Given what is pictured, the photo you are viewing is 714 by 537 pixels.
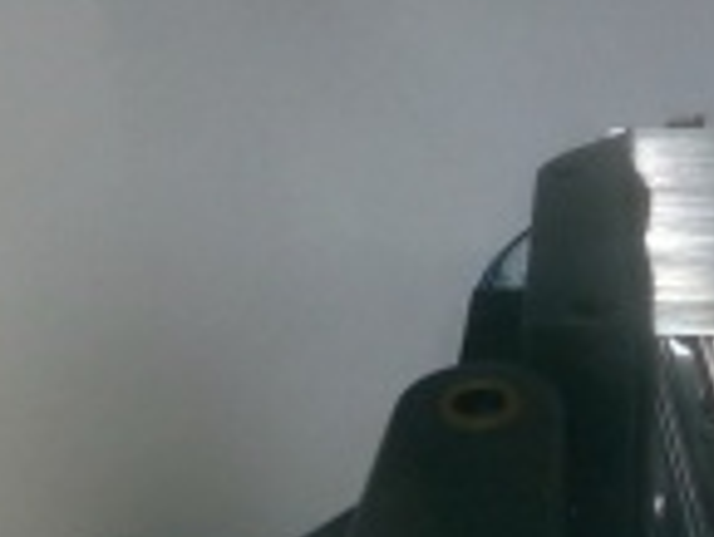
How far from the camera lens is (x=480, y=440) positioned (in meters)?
0.07

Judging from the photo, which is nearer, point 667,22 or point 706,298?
point 706,298

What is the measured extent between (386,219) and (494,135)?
2.4 centimetres

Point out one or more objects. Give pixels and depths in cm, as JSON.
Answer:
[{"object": "staple strip", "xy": [686, 224], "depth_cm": 9.0}]

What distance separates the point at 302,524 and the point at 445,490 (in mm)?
103

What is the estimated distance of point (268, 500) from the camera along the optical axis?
0.544 ft

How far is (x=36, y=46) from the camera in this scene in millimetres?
218

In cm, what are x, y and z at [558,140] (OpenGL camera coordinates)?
(3.5, 2.2, -18.3)

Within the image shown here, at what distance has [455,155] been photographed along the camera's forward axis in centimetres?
18.6

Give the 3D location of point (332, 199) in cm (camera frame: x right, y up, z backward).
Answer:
(-0.3, 1.2, -18.8)

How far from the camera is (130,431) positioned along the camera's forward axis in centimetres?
17.6

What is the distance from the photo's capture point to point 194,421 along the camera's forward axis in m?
0.17

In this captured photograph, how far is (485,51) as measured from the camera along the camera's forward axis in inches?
7.70

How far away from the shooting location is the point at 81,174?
0.20 m

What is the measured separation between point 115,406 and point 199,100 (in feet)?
0.19

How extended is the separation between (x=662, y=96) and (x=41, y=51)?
4.63 inches
